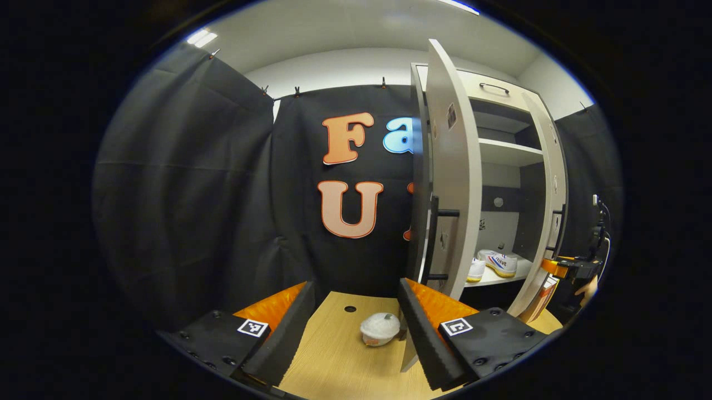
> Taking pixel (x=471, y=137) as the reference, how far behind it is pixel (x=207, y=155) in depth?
I'd say 39.2 cm.
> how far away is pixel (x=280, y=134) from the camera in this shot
Its depth is about 96.6 cm.
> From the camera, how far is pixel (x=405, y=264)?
88.1 cm from the camera.
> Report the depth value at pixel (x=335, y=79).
Close to 99.1 cm.
